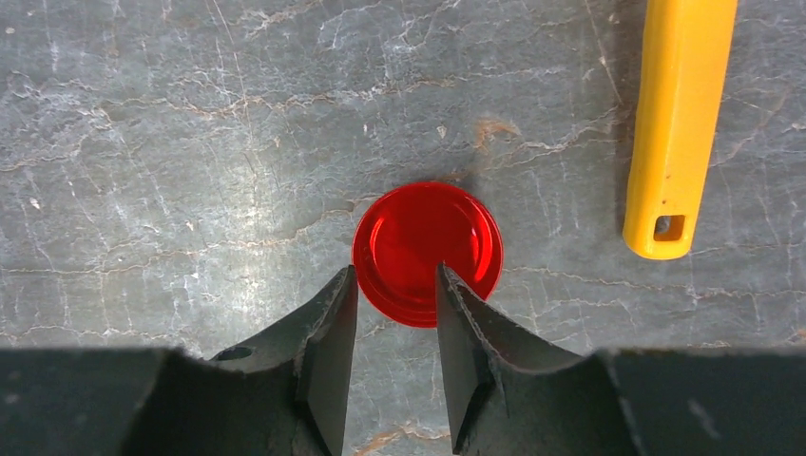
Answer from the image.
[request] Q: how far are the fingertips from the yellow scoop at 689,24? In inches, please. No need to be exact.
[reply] Looks like 5 in.
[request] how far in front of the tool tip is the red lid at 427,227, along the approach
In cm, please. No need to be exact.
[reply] Roughly 3 cm ahead of the tips.
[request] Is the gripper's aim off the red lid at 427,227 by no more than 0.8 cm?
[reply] no
